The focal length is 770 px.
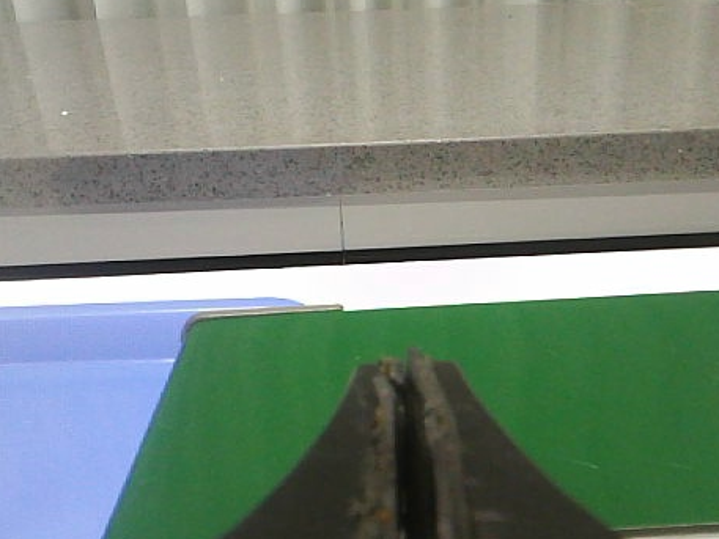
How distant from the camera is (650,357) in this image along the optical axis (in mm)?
334

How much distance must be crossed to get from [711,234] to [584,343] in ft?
0.94

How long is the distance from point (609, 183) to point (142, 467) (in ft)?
1.27

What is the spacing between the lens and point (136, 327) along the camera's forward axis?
0.47 m

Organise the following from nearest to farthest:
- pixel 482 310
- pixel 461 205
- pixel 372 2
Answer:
1. pixel 482 310
2. pixel 461 205
3. pixel 372 2

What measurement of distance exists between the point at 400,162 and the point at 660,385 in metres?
0.28

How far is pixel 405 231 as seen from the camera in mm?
580

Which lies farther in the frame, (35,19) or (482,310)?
(35,19)

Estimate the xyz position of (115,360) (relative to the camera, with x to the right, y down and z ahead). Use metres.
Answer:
(-0.147, 0.055, 0.479)

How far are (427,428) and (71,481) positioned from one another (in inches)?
13.52

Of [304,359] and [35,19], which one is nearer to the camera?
[304,359]

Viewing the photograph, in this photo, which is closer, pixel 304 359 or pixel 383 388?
pixel 383 388

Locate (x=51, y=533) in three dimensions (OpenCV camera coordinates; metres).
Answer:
(-0.138, 0.118, 0.362)

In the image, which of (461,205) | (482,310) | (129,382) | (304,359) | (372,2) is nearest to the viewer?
(304,359)

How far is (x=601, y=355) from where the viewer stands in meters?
0.34

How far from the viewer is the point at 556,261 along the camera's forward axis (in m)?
0.56

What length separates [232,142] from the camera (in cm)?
55.8

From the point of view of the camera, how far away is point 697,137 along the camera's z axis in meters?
0.53

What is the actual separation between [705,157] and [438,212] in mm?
194

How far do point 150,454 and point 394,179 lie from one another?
11.84 inches

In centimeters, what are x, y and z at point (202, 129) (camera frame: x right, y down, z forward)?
(-11.9, -10.6, 58.9)

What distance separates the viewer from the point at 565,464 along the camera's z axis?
28.0 centimetres

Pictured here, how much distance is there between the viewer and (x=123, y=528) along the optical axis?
0.885ft
